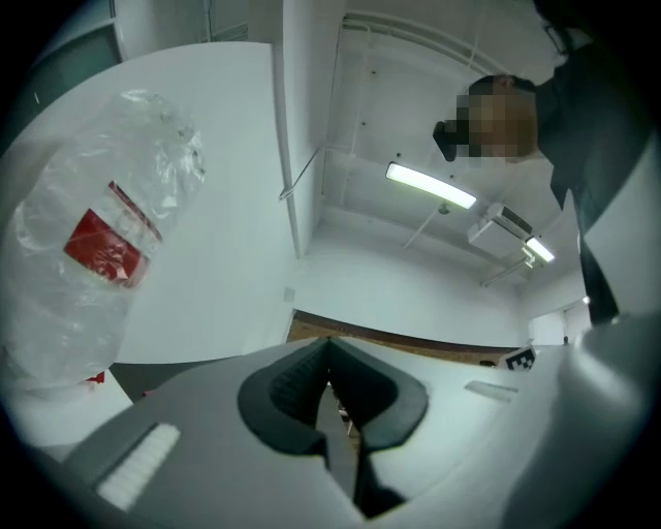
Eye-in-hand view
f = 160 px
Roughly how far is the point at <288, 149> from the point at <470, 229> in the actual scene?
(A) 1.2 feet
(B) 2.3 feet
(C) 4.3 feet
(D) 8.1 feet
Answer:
D
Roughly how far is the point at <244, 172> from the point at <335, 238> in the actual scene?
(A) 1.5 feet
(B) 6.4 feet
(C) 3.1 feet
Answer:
B
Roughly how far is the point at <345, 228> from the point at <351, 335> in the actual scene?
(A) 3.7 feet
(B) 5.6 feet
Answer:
B
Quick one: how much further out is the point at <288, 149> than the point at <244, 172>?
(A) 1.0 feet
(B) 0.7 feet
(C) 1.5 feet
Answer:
B
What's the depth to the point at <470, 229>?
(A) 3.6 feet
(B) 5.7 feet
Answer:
B
